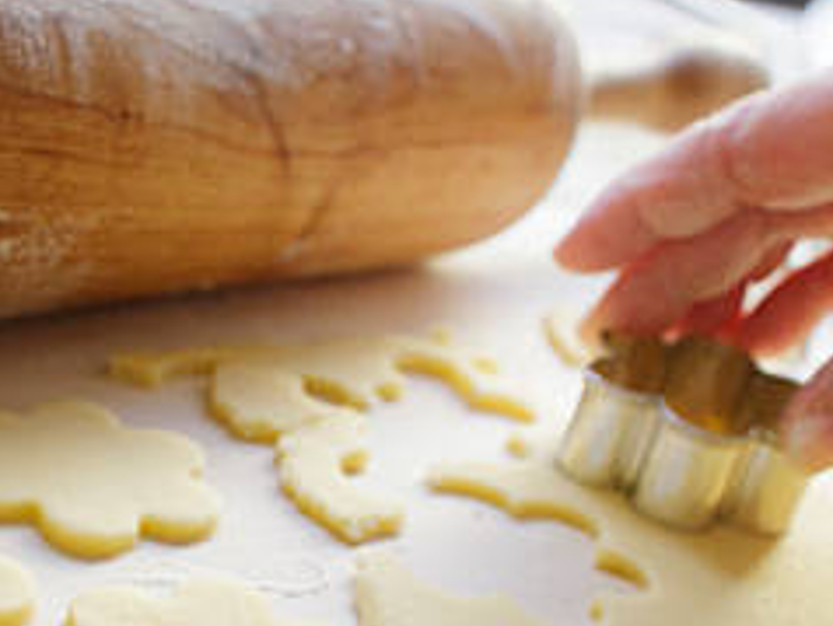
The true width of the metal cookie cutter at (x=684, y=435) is 4.7 cm.
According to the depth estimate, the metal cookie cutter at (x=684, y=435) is 36.9 cm from the camera.
